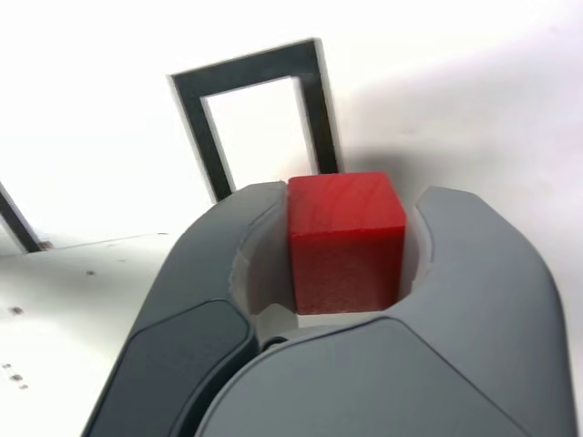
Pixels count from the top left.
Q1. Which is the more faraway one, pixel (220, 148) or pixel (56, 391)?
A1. Pixel (56, 391).

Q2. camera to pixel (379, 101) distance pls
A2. About 22 centimeters.

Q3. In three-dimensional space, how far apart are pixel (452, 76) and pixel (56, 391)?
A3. About 51 centimeters.

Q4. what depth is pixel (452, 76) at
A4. About 21 centimeters.

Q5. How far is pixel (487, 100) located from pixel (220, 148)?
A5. About 17 centimeters.

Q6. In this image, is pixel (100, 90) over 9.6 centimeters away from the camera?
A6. Yes.

